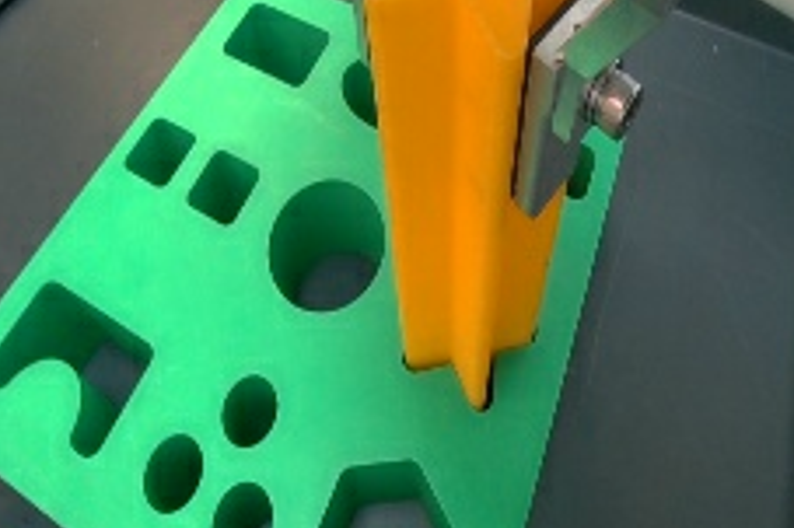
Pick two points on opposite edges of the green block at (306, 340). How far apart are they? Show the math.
Actual size ≈ 22.7 cm
Edges: (68, 216), (539, 462)
Size in pixels = √((539 − 68)² + (462 − 216)²) = 531 px
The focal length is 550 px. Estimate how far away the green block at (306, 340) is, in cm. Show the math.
Distance from the camera = focal length × actual size / size in pixels = 550 × 22.7 / 531 = 23.5 cm
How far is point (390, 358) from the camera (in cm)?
22.5
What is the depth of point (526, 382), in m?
0.221
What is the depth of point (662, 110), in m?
0.348
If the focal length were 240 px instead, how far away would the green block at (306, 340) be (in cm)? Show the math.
Distance from the camera = focal length × actual size / size in pixels = 240 × 22.7 / 531 = 10.3 cm
